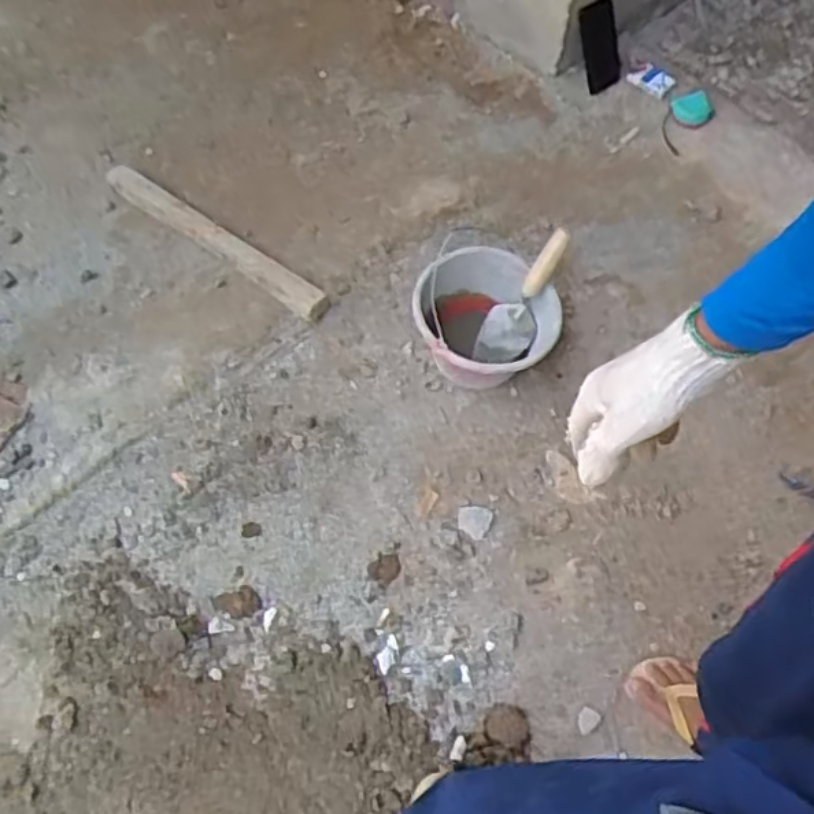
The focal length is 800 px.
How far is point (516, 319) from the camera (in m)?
1.347
